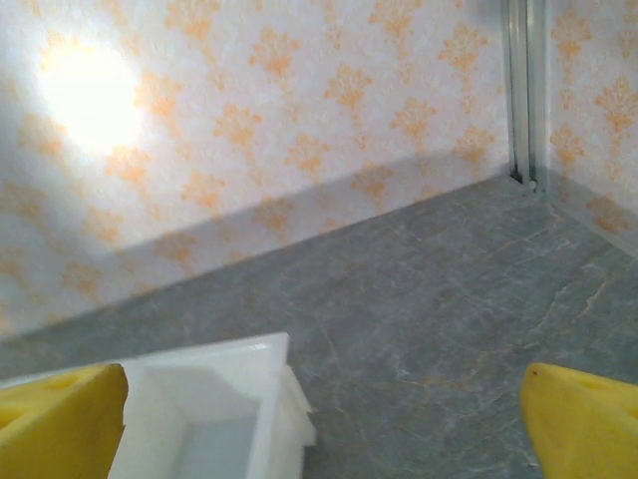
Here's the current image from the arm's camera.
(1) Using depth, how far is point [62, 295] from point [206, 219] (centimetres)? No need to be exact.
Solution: roughly 24 cm
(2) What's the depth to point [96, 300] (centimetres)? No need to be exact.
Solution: roughly 55 cm
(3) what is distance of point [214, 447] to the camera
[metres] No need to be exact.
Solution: roughly 0.29 m
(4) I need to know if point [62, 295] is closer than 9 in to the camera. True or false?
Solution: false
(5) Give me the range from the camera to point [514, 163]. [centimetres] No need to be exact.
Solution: roughly 53 cm
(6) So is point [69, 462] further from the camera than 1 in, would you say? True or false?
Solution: true
